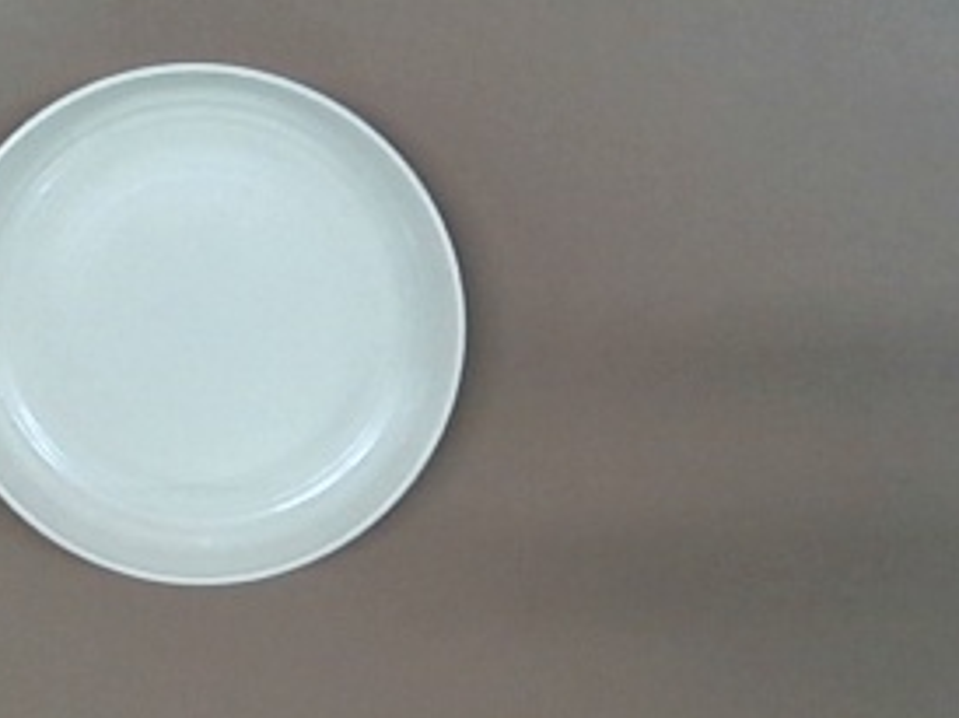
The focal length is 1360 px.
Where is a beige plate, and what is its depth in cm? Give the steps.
Location: (204, 327)
Opposite edges: (10, 136), (386, 513)
Size in the image = sqrt((386 - 10)^2 + (513 - 136)^2) = 532 px
Physical size ≈ 20.1 cm
Distance = focal length * physical size / size in the image = 1360 * 20.1 / 532 = 51.4 cm
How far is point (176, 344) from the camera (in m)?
0.526
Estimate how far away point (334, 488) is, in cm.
53.7
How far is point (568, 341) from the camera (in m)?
0.534
